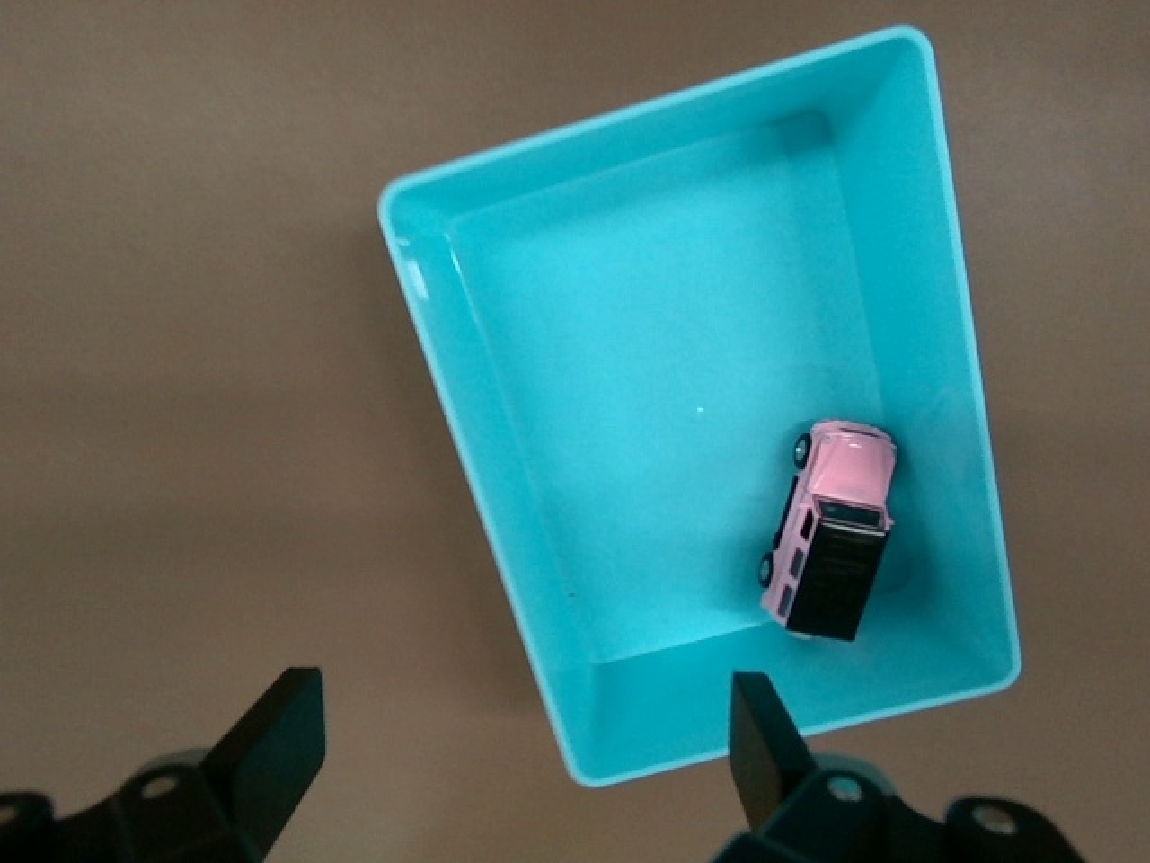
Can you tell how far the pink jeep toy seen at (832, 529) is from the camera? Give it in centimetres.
That's 38.2 cm.
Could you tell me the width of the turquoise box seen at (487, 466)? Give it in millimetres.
About 241 mm across.
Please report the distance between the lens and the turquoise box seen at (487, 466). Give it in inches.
The camera is 13.9 in from the turquoise box seen at (487, 466).
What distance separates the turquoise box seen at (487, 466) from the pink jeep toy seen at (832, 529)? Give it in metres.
They're about 0.191 m apart.
